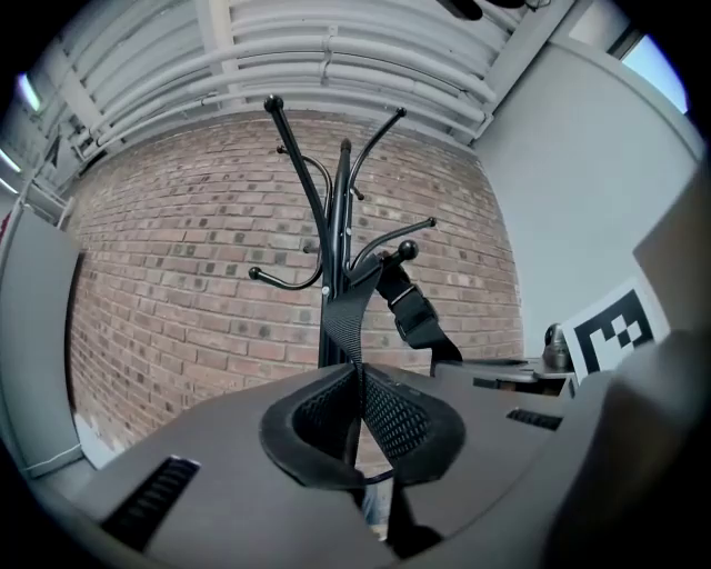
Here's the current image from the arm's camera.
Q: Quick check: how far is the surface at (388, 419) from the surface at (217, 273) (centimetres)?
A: roughly 63.0 cm
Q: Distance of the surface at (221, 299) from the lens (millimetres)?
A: roughly 457 mm
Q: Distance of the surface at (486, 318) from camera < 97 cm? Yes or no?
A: yes
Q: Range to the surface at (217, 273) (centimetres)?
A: roughly 47.1 cm
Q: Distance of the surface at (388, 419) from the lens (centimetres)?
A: roughly 7.7 cm
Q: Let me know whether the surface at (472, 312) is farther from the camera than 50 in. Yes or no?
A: no
